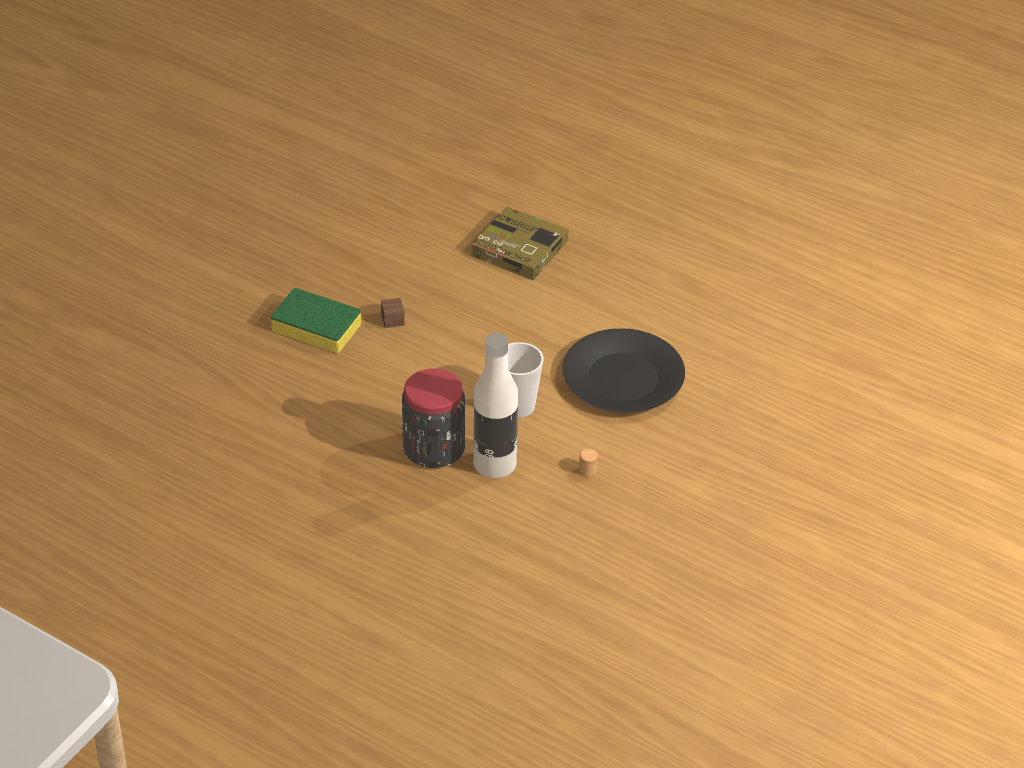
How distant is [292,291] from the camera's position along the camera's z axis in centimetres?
341.2

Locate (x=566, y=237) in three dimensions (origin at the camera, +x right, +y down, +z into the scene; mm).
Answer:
(84, -226, 3540)

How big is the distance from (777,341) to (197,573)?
3.069 feet

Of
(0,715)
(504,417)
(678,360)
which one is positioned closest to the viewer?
(0,715)

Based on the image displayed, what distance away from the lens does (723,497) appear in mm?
3162

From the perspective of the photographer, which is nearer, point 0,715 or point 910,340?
point 0,715

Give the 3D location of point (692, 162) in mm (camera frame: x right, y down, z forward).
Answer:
(291, -357, 3699)

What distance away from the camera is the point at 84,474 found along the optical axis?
10.419 feet

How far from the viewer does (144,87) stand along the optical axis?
150.54 inches

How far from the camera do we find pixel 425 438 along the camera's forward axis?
3.148 m

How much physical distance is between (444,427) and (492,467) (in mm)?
92

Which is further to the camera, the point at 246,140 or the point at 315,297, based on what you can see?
the point at 246,140

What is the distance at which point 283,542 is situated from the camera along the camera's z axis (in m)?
3.089

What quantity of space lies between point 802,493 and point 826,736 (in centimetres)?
41.9

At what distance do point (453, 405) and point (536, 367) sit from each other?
7.04 inches

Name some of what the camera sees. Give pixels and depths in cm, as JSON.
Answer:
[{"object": "plate", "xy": [623, 370], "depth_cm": 333.7}, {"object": "block", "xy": [392, 312], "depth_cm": 338.3}]

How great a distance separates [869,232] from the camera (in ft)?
11.741

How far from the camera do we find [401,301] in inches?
133.89
